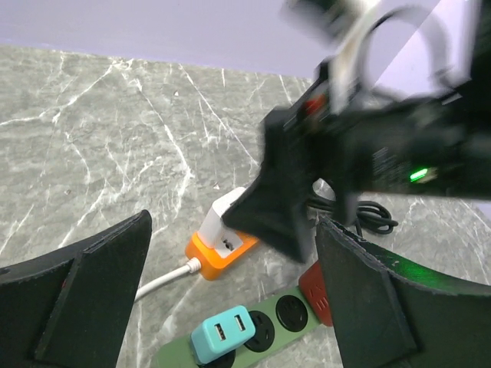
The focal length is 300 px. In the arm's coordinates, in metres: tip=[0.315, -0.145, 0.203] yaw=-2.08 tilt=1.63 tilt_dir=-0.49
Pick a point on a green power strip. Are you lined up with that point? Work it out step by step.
Green power strip: pixel (174, 354)
Spot straight below the gripper: (163, 333)
Error right in the image ≈ 0.009 m
Error up in the image ≈ -0.024 m
Image right, in the arm's axes = (cos(yaw), sin(yaw)) = (cos(-2.08), sin(-2.08)) = (-0.487, -0.873)
Image up, in the arm's axes = (-sin(yaw), cos(yaw)) = (0.873, -0.487)
Move = error right × image right + error up × image up = 0.009 × (-0.487, -0.873) + (-0.024) × (0.873, -0.487) = (-0.025, 0.004) m
Target = tip + move = (0.315, -0.145) + (-0.025, 0.004) = (0.290, -0.141) m
Length of the move = √((-0.025)² + 0.004²) = 0.025 m
Lined up (within 0.02 m)? 0.025 ≥ 0.02, so no
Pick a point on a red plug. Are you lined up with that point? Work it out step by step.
Red plug: pixel (311, 281)
Spot straight below the gripper: (163, 333)
Error right in the image ≈ 0.130 m
Error up in the image ≈ 0.048 m
Image right, in the arm's axes = (cos(yaw), sin(yaw)) = (cos(-2.08), sin(-2.08)) = (-0.487, -0.873)
Image up, in the arm's axes = (-sin(yaw), cos(yaw)) = (0.873, -0.487)
Move = error right × image right + error up × image up = 0.130 × (-0.487, -0.873) + 0.048 × (0.873, -0.487) = (-0.021, -0.137) m
Target = tip + move = (0.315, -0.145) + (-0.021, -0.137) = (0.294, -0.282) m
Length of the move = √((-0.021)² + (-0.137)²) = 0.139 m
Lined up (within 0.02 m)? 0.139 ≥ 0.02, so no
